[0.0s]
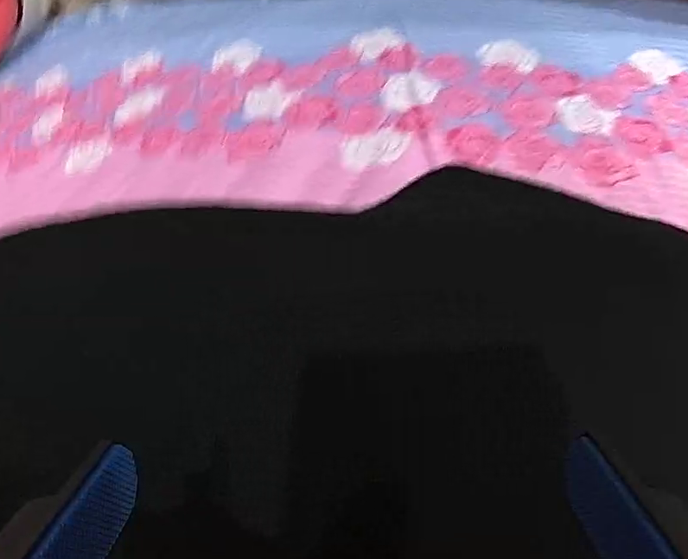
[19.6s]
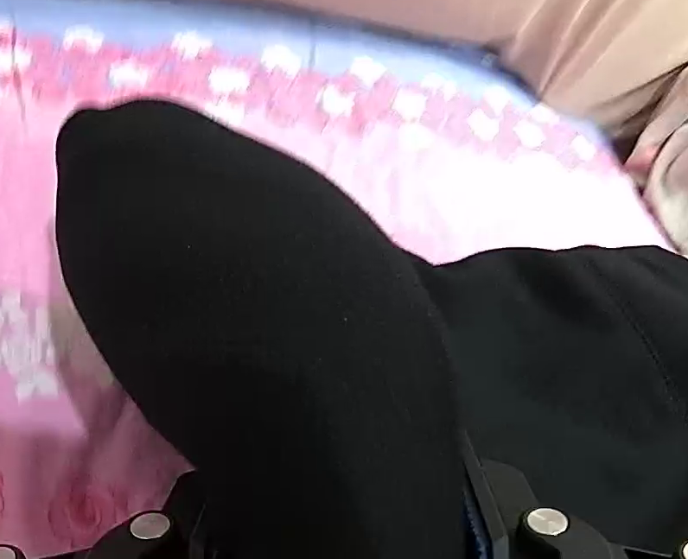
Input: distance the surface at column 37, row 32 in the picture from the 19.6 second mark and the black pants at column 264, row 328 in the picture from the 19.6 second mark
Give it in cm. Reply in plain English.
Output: The Euclidean distance from the surface at column 37, row 32 in the picture from the 19.6 second mark to the black pants at column 264, row 328 in the picture from the 19.6 second mark measures 44.6 centimetres.
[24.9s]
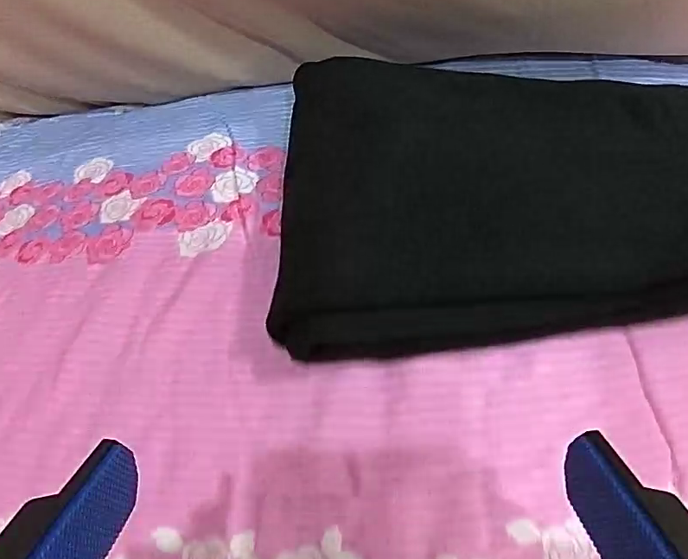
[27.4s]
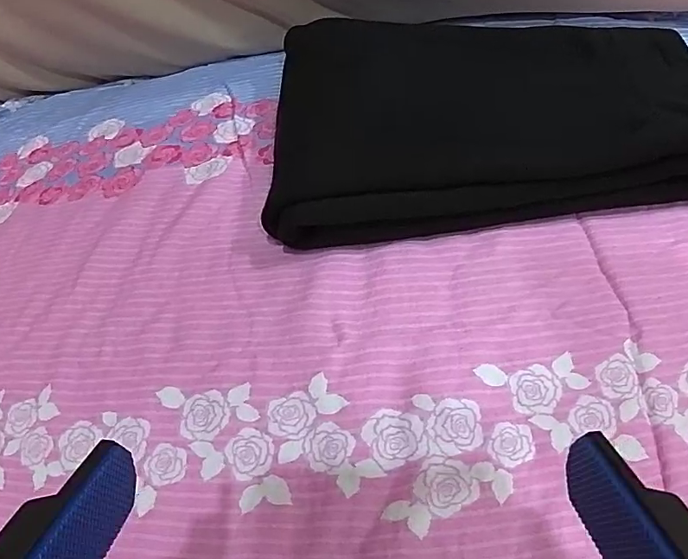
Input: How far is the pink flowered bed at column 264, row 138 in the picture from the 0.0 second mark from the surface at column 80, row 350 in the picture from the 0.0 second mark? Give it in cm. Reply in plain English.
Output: Between the pink flowered bed at column 264, row 138 in the picture from the 0.0 second mark and the surface at column 80, row 350 in the picture from the 0.0 second mark, the distance is 14.9 centimetres.
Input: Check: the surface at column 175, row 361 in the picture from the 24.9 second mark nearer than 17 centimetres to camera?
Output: No
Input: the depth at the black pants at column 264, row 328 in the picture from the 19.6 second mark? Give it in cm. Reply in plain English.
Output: Looking through the camera, the black pants at column 264, row 328 in the picture from the 19.6 second mark is about 9.9 centimetres away.
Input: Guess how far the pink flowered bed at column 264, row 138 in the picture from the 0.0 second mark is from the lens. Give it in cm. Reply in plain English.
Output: The camera is separated from the pink flowered bed at column 264, row 138 in the picture from the 0.0 second mark by 28.2 centimetres.
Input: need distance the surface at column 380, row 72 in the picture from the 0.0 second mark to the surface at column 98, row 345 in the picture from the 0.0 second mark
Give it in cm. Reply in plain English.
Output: The distance of the surface at column 380, row 72 in the picture from the 0.0 second mark from the surface at column 98, row 345 in the picture from the 0.0 second mark is about 22.0 centimetres.
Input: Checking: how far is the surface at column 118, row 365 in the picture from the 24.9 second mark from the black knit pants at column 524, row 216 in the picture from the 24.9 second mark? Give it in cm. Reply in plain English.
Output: Going straight from the surface at column 118, row 365 in the picture from the 24.9 second mark to the black knit pants at column 524, row 216 in the picture from the 24.9 second mark covers 22.0 centimetres.
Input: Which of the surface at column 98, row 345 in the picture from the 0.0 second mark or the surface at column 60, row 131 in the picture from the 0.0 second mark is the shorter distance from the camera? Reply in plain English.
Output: Looking at the surface at column 98, row 345 in the picture from the 0.0 second mark and the surface at column 60, row 131 in the picture from the 0.0 second mark, the camera sits closer to the surface at column 98, row 345 in the picture from the 0.0 second mark.
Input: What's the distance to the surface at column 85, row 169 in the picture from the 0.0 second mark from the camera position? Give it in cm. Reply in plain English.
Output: The camera's distance to the surface at column 85, row 169 in the picture from the 0.0 second mark comes out to 29.9 centimetres.
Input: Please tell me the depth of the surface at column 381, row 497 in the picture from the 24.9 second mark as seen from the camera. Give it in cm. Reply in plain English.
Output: From where the picture was taken, the surface at column 381, row 497 in the picture from the 24.9 second mark is about 19.9 centimetres away.
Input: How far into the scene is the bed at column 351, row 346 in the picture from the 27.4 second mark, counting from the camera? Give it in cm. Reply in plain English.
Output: The bed at column 351, row 346 in the picture from the 27.4 second mark sits 24.0 centimetres from the camera.
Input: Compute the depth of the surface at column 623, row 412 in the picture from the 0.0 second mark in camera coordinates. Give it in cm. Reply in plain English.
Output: The surface at column 623, row 412 in the picture from the 0.0 second mark sits 15.1 centimetres from the camera.
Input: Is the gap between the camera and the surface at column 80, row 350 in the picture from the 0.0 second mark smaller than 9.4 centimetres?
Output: No
